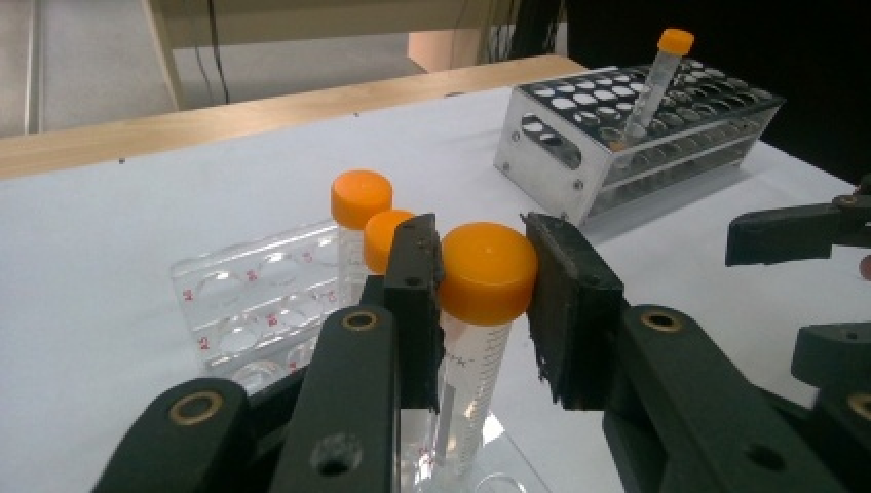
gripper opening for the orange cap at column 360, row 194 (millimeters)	20
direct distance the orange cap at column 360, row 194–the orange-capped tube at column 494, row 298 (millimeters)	72
